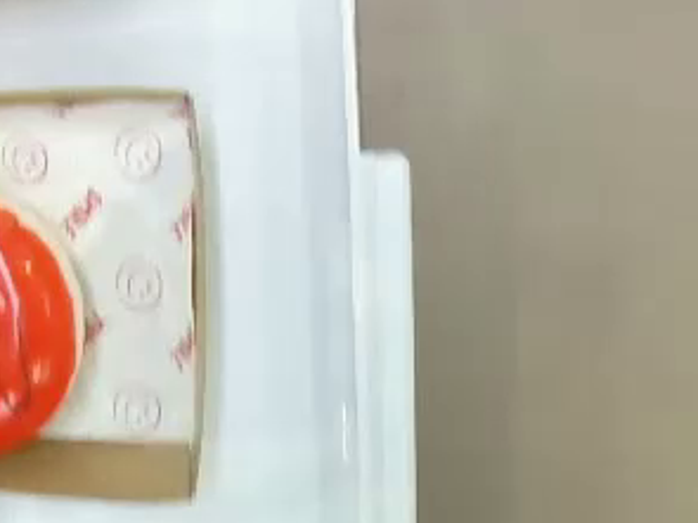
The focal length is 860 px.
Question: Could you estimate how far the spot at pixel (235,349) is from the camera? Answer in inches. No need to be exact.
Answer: 11 inches

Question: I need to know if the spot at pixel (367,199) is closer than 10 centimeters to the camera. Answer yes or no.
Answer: no

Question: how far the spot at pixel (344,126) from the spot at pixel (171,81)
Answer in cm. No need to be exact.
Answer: 6 centimeters

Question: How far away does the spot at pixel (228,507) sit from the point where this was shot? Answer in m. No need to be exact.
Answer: 0.28 meters

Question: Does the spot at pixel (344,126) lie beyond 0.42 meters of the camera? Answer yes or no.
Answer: no

